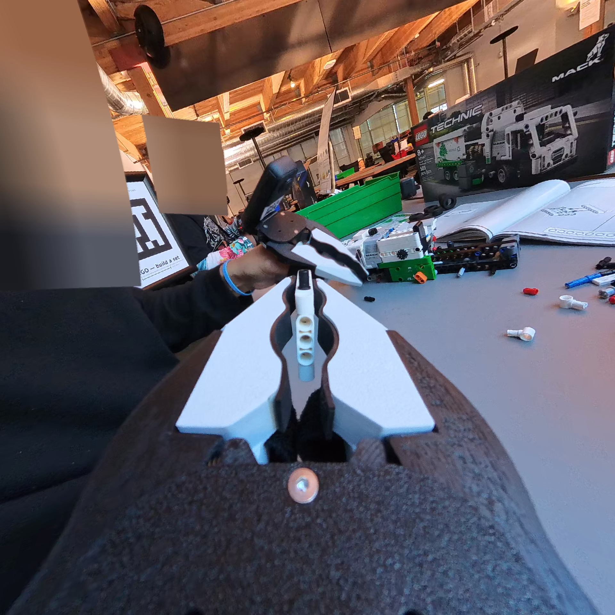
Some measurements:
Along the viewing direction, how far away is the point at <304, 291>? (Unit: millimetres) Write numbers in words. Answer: one hundred eighteen millimetres
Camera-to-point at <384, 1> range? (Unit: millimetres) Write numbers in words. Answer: three thousand seven hundred four millimetres
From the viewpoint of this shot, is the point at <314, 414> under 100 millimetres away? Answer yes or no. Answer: no
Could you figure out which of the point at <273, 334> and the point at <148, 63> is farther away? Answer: the point at <148, 63>
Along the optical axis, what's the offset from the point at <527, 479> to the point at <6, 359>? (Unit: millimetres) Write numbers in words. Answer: sixty-six millimetres
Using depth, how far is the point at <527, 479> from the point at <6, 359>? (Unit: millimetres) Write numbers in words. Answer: three hundred thirty-nine millimetres
